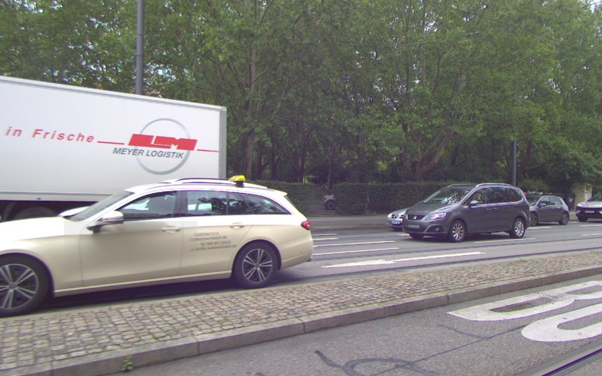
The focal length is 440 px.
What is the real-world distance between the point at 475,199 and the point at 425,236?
185 centimetres

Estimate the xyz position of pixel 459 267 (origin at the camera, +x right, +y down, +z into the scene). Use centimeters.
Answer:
(262, 126, 722)

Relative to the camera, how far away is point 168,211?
19.5 feet

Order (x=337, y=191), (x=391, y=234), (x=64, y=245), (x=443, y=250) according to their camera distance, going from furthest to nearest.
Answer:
(x=337, y=191) → (x=391, y=234) → (x=443, y=250) → (x=64, y=245)

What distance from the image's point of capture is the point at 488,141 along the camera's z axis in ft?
134

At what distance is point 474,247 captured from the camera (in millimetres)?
10549

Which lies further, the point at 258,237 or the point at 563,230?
the point at 563,230

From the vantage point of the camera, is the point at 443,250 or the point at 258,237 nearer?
the point at 258,237

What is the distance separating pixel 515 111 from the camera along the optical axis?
25.9m

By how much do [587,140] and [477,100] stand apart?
1366 cm

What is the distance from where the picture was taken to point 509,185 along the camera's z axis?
34474mm

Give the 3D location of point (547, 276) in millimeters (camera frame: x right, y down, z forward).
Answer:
(4016, 1389, 7027)

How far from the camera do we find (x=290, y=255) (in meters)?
6.76

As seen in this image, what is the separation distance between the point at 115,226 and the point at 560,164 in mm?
37631

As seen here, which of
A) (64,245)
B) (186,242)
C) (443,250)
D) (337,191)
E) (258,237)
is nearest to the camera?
(64,245)

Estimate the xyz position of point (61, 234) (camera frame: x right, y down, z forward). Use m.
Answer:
(-2.76, 0.51, 5.20)

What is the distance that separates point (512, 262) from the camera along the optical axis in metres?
7.78

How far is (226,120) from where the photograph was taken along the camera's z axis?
12.3 metres

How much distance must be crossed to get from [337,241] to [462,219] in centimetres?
412

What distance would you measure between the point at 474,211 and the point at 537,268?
237 inches

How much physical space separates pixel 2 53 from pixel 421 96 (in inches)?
828

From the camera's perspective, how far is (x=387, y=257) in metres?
8.85

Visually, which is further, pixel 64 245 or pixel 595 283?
pixel 595 283
